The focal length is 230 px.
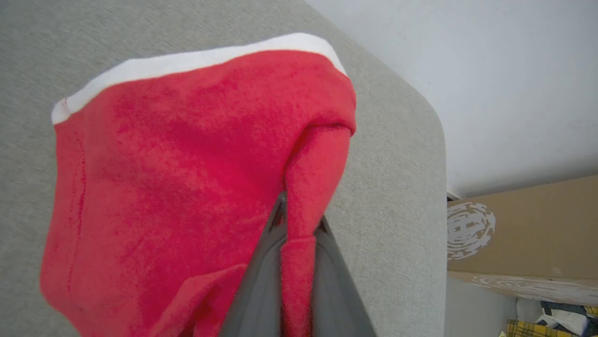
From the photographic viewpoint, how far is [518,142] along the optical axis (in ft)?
1.805

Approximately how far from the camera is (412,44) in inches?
17.33

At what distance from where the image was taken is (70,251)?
11.4 centimetres

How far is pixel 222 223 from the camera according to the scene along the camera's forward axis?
11.9cm

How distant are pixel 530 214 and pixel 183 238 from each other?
2.598 ft

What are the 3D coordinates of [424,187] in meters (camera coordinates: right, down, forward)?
(0.170, 0.027, 0.307)

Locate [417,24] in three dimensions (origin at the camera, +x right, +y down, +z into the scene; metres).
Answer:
(0.216, -0.258, 0.406)

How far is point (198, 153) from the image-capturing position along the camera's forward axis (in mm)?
113

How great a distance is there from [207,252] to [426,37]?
1.659ft

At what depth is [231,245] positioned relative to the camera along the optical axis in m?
0.120

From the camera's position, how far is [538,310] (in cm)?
82.6

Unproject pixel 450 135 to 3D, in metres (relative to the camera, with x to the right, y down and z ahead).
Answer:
(0.407, -0.086, 0.607)

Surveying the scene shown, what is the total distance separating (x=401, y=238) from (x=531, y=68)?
441 millimetres

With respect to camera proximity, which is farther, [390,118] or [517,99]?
[517,99]

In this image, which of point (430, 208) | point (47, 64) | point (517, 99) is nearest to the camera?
point (47, 64)

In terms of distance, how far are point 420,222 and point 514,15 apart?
0.375 metres

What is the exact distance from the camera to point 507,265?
1.858 ft

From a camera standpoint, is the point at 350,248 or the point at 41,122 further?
the point at 350,248

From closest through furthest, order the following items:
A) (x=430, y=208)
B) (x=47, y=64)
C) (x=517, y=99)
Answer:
1. (x=47, y=64)
2. (x=430, y=208)
3. (x=517, y=99)

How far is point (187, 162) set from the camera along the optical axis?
0.114 meters

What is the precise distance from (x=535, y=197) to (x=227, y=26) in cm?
78.6
